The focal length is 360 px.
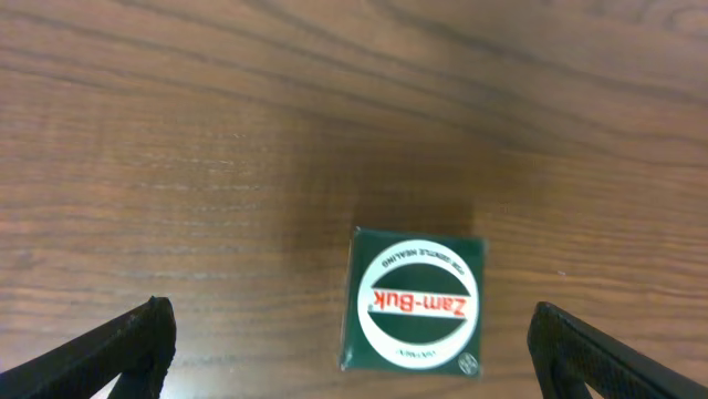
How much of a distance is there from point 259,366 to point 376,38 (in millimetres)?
185

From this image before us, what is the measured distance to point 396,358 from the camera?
0.502ft

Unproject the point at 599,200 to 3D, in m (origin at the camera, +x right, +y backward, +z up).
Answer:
(0.145, -0.208, -0.001)

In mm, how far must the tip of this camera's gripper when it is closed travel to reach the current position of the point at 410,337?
68

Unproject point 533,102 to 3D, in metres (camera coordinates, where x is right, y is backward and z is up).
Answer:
(0.108, -0.211, 0.057)

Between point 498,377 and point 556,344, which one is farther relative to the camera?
point 498,377

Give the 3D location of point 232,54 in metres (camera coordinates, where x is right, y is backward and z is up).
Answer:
(-0.064, -0.193, 0.077)

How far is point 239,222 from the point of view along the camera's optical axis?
18.1 centimetres

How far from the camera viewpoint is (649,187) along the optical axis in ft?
0.701

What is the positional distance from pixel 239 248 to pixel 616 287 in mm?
210

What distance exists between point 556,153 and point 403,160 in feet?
0.305

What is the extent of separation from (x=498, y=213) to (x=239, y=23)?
177 millimetres

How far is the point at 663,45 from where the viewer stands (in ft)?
0.751

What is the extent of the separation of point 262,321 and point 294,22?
161 mm

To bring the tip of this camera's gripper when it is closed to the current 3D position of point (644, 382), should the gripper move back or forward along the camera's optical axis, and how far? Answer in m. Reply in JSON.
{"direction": "back", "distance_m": 0.036}

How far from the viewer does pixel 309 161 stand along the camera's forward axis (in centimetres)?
19.0

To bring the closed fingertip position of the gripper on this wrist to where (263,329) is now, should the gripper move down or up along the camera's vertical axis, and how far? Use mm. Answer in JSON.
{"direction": "down", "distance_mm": 30}

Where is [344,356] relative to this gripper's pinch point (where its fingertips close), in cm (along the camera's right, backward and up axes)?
(-0.2, -5.9, -3.3)

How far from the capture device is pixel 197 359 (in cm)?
17.0

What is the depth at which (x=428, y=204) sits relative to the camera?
0.195 meters

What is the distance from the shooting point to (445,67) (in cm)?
20.7

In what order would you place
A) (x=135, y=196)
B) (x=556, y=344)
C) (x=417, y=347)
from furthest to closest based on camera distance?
(x=135, y=196) > (x=417, y=347) > (x=556, y=344)

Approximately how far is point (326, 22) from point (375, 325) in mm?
163

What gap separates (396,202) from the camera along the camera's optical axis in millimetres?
193

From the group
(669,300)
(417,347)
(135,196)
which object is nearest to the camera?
(417,347)

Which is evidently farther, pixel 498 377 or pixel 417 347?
pixel 498 377

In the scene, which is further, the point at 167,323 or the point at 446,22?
the point at 446,22
